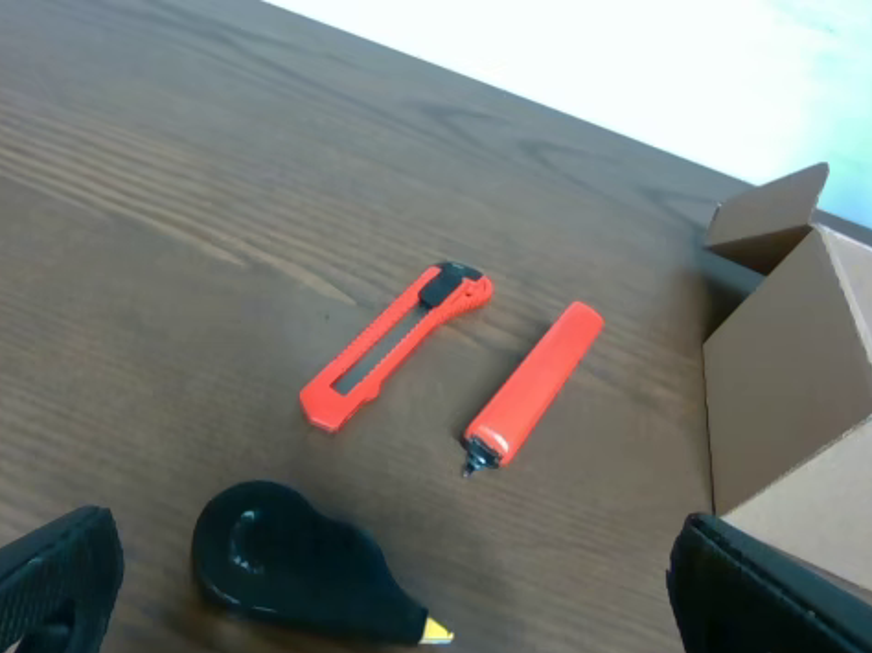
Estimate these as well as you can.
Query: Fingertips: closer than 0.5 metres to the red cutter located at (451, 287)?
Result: yep
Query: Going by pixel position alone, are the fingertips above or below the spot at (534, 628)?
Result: above
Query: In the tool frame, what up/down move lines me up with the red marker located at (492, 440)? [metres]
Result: down 0.080
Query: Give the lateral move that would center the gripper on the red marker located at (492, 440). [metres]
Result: right 0.042
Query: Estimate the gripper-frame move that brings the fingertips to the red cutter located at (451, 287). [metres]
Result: right 0.032, then down 0.050, then forward 0.233
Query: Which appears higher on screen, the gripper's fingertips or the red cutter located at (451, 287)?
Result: the red cutter located at (451, 287)
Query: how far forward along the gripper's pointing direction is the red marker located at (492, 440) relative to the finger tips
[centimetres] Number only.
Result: 13.6
